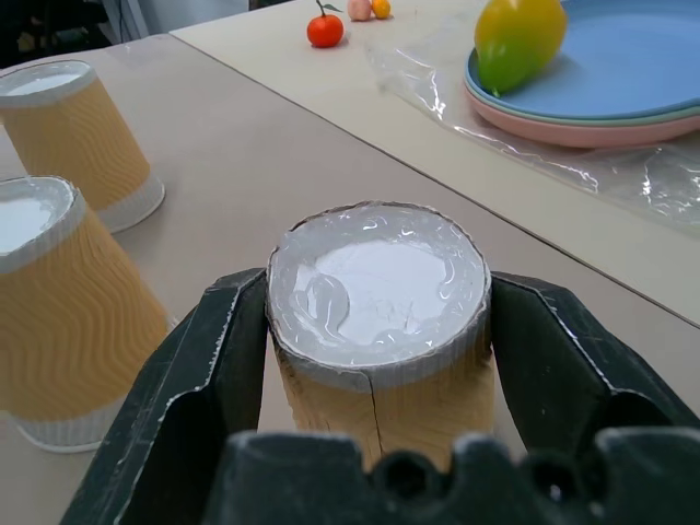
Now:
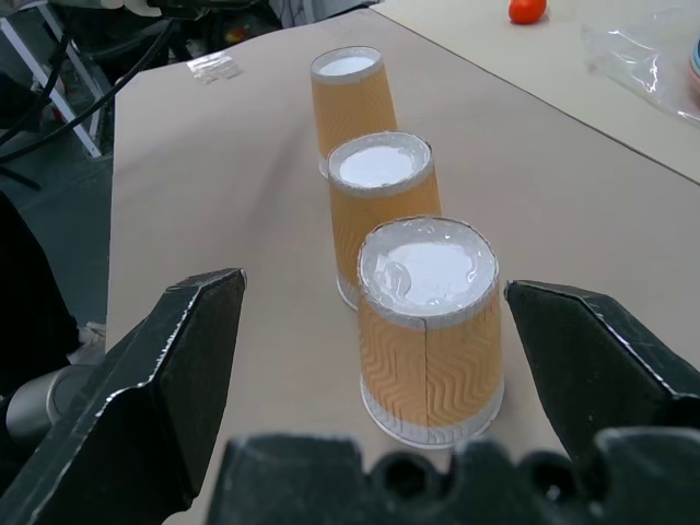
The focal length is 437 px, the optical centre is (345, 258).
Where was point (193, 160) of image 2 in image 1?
out of view
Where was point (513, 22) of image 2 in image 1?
[313, 46]
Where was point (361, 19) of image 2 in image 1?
[155, 43]
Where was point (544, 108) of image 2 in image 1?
[330, 130]
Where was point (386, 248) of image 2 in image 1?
moved
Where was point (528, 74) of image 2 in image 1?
[320, 96]
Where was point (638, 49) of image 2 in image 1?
[417, 67]
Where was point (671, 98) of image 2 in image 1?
[451, 115]
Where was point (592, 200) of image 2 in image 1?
hidden
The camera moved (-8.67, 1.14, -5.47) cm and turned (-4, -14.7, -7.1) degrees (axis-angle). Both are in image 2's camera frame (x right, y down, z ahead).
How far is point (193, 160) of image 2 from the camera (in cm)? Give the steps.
Match in image 1: out of view, so can't triangulate
Depth ≈ 41.3 cm
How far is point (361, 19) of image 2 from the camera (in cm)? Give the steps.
Match in image 1: (155, 43)
Lens distortion: small
Without the rotation = (155, 43) rotated by (4, 14.7, 7.1) degrees = (301, 5)
Parallax in x = 301 - 361 = -60 px
Pixels from centre = 301 - 345 = -44 px
Depth = (focal length · move right - pixels from centre · move ahead) / parallax = (437 · (-8.67) - (-44) · (-5.47)) / (-60) = (-3788.79 - 240.68) / (-60) = -4029.47 / (-60) = 67.2 cm
